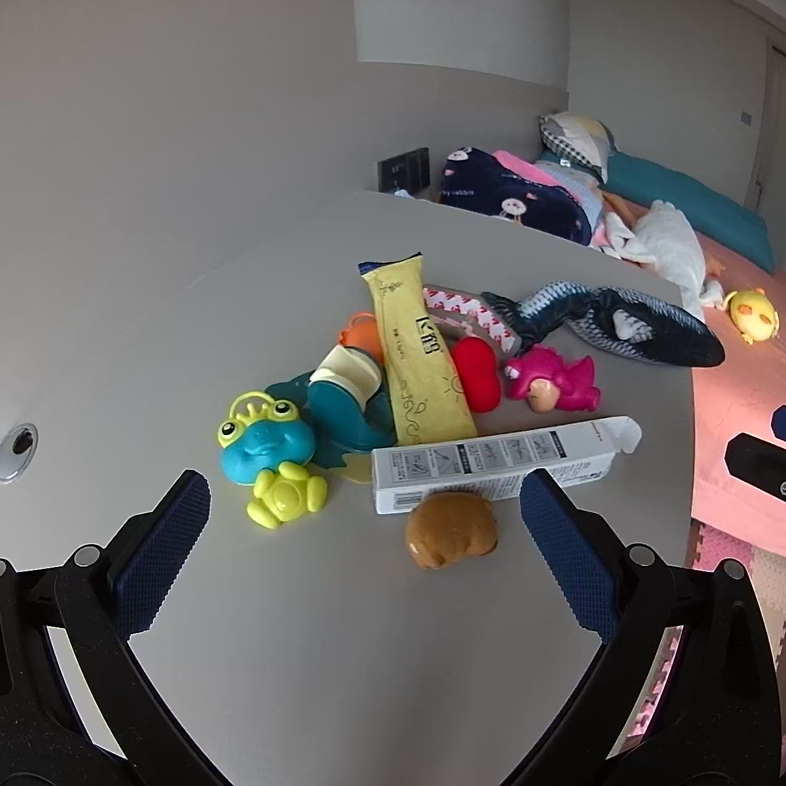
### To centre the blue-and-yellow frog toy at pixel <266, 447> in a zoomed-in view, which direction should the image itself be dragged, right or left?
Options: left | right
right

### If the pink dinosaur toy at pixel <557, 379> slid into the yellow wrapper, which way would the yellow wrapper get knocked from the camera's view, right or left?
Options: right | left
left

### Would a line sliding down from the top of the photo reach the small brown plush at pixel <451, 529> before the yellow wrapper?
Options: no | yes
no

